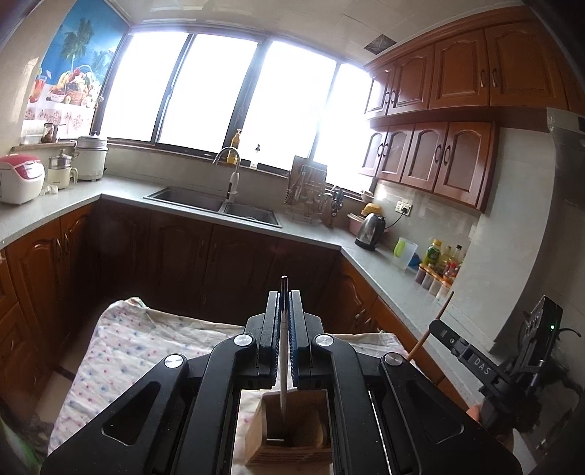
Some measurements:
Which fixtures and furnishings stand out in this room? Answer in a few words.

Windows, cabinets, sink, tap, kettle, countertop

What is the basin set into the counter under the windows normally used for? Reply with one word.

Washing

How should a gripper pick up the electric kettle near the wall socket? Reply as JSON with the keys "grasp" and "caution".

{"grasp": "by the handle, kept upright", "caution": "it may hold hot water"}

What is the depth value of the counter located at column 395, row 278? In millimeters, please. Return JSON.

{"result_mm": 1003}

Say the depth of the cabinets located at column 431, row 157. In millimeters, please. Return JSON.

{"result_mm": 962}

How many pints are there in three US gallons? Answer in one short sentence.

There are 24 pints in three US gallons.

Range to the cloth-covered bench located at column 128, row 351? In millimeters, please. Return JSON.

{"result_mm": 322}

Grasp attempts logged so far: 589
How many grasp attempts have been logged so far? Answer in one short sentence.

So far, 589 grasp attempts have been logged.

